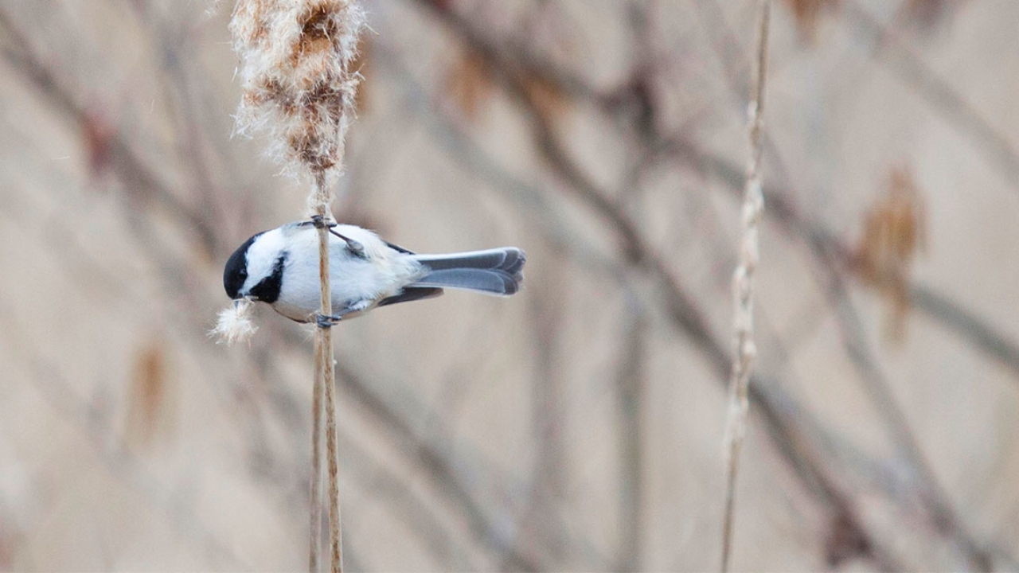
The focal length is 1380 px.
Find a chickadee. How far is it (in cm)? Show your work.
Pixel: (357, 271)
Endpoints: (223, 271), (523, 275)
Size in the image = sqrt((523 - 223)**2 + (275 - 271)**2) = 300 px
Real size ~ 12.3 cm
Depth = focal length * real size / size in the image = 1380 * 12.3 / 300 = 56.6 cm
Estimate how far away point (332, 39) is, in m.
0.462
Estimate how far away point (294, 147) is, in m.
0.462
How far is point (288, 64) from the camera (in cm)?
46.2
